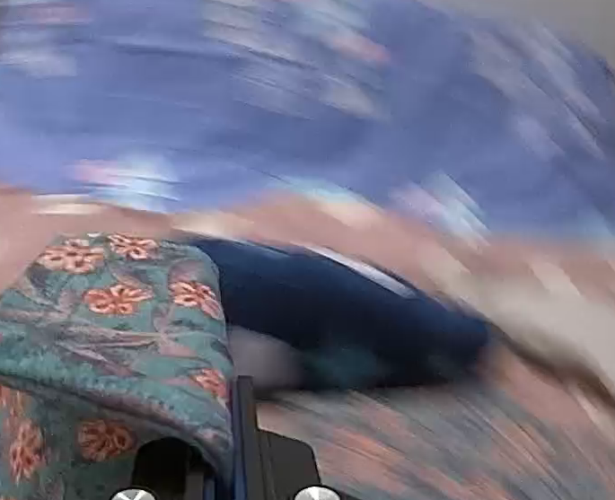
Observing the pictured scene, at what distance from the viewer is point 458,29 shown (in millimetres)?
1117

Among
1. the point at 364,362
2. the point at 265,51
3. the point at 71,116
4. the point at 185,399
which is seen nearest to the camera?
the point at 185,399

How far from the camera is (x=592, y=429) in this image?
1.274ft

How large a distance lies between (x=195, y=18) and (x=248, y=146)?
0.884 ft

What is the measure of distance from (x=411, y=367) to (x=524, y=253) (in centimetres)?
49.0

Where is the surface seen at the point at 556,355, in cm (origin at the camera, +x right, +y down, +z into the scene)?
(24.0, 9.9, 48.4)

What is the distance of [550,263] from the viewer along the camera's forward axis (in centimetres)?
81.0

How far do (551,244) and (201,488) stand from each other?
36.54 inches

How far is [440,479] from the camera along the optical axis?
0.318 m

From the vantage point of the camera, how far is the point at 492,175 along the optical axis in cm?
110.9

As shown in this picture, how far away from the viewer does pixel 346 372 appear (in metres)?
0.403

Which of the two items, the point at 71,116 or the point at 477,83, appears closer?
the point at 71,116

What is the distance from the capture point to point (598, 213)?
3.747 ft

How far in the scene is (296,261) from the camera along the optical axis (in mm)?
420

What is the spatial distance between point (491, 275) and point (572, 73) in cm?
78.8

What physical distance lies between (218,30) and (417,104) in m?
0.416

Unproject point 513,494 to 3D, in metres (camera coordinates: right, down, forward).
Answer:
(0.139, 0.156, 0.318)

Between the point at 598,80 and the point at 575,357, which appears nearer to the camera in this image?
the point at 575,357

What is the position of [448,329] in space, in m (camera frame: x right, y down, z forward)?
(0.116, 0.064, 0.437)

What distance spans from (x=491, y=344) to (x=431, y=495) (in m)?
0.181

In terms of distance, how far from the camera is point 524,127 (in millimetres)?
1149

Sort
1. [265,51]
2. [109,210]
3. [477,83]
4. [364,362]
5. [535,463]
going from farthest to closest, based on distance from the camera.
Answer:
[477,83]
[265,51]
[109,210]
[364,362]
[535,463]

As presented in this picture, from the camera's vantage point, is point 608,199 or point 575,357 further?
point 608,199
